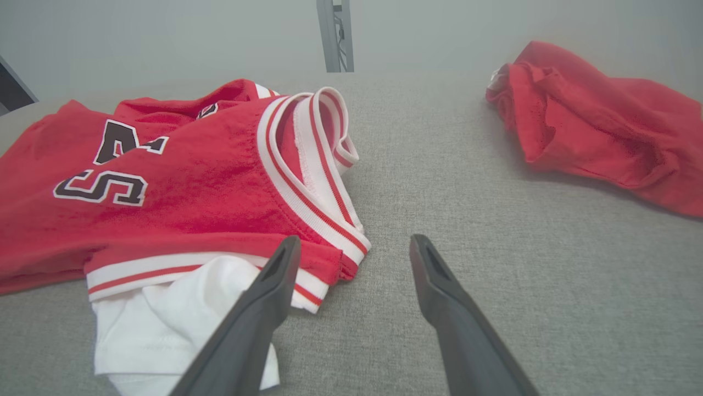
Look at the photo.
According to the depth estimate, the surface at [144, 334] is 14.1 cm from the camera.
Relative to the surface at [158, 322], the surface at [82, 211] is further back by 3.2 cm.
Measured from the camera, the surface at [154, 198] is 17.3 cm away.
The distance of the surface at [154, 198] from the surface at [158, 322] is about 7.9 cm.
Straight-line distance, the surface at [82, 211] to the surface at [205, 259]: 10.4 cm.
